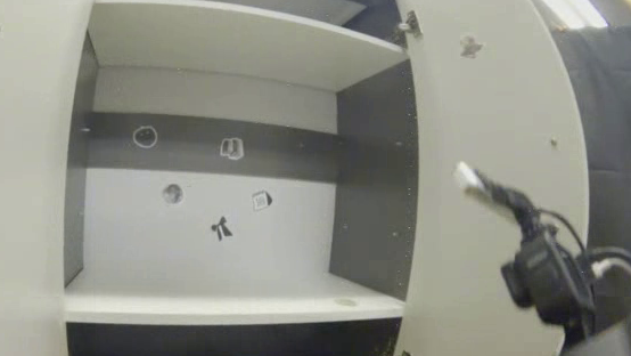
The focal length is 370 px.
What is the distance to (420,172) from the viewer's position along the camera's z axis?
0.553m

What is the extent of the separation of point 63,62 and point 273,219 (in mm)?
520

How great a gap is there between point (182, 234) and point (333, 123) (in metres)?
0.418

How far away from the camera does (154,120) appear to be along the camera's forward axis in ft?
2.045

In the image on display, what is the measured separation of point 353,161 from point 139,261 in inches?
18.51

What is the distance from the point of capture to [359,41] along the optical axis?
574mm

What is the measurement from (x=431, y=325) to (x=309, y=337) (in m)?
0.345

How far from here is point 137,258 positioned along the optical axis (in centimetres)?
58.9

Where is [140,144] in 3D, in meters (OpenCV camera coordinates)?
(-0.310, -0.079, 0.608)

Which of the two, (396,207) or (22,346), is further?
(396,207)

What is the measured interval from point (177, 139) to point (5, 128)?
1.576 feet

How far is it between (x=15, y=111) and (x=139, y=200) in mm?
448

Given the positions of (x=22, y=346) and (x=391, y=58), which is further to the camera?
(x=391, y=58)

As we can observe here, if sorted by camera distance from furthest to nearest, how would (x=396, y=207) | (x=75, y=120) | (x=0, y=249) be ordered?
(x=396, y=207)
(x=75, y=120)
(x=0, y=249)

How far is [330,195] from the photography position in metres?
0.785

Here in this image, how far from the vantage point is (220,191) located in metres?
0.674

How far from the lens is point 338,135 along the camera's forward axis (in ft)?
2.613

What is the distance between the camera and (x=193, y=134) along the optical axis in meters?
0.656

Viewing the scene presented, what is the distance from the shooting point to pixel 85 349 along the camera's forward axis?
0.494 metres

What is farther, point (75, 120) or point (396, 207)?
point (396, 207)

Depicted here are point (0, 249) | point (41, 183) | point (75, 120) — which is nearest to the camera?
point (0, 249)

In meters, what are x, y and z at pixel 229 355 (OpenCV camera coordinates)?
(-0.152, 0.394, 0.624)

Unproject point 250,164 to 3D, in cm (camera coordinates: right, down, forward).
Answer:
(-12.6, -2.9, 70.6)
